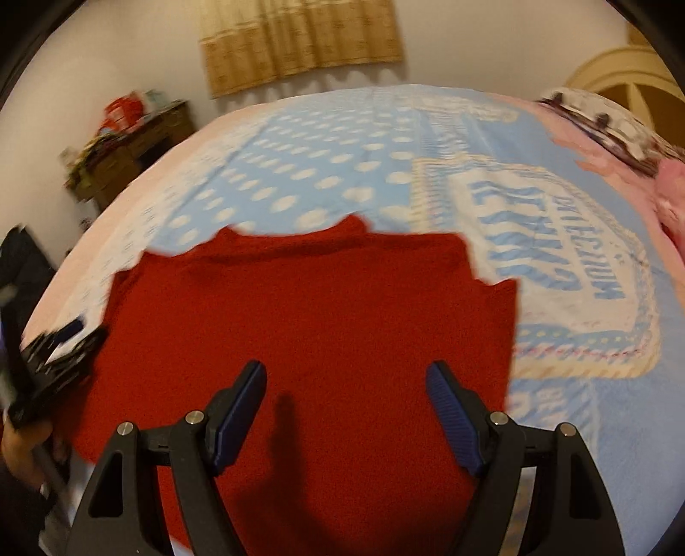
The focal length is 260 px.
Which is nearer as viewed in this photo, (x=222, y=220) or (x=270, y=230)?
(x=270, y=230)

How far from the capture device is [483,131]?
0.378m

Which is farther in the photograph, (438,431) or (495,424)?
(438,431)

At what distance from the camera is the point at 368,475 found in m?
0.112

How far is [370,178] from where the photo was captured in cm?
29.4

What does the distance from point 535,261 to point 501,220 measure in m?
0.060

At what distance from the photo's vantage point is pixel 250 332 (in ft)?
0.608

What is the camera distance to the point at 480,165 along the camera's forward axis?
0.293 m

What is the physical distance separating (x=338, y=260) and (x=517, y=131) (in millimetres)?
524

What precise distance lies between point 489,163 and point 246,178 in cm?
36.9

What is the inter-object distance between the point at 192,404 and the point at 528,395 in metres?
0.227

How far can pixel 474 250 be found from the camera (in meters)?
0.206

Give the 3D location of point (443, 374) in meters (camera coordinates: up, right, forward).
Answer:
(-0.032, 0.040, 0.099)

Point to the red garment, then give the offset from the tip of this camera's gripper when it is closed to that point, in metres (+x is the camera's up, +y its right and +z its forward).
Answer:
[308,308], offset (0.027, -0.027, 0.058)

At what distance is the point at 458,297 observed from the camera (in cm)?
17.1

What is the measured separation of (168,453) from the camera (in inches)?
2.20

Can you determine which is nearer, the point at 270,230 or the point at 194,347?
the point at 194,347

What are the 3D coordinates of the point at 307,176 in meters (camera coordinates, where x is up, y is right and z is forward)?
(0.160, -0.051, 0.329)
